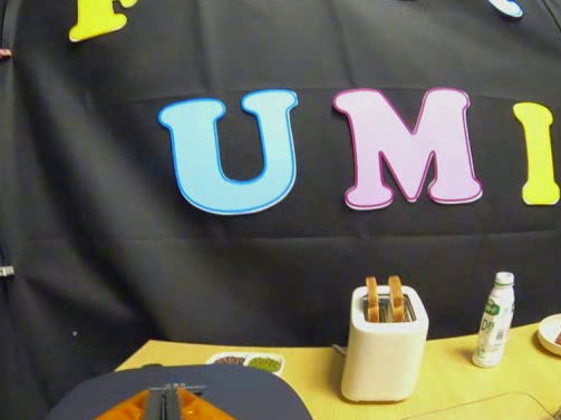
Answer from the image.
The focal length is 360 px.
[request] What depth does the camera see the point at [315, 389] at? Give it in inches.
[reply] 22.4
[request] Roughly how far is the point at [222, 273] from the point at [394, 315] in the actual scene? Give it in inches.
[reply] 16.2
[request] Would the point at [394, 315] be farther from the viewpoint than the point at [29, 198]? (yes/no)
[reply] No.
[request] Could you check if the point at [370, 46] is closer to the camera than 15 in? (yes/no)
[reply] No.
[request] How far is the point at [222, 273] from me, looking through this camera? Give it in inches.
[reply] 31.1
